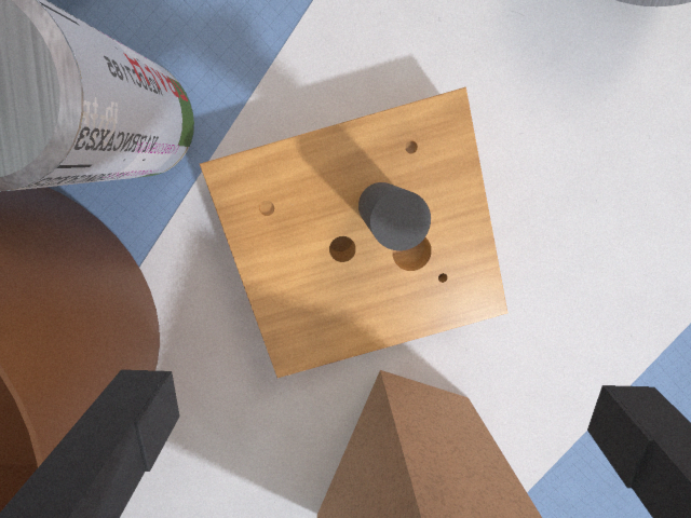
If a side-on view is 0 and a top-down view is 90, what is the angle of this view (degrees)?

75°

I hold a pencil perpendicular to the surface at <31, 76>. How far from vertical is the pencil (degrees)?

0°

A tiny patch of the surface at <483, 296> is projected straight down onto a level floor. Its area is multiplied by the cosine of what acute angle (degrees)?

0°

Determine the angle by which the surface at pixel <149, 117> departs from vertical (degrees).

0°

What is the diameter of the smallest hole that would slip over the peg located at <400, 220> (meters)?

0.025 m

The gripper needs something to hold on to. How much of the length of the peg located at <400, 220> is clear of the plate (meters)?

0.055 m

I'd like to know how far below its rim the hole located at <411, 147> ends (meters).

0.005 m

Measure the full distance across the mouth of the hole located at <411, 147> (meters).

0.007 m

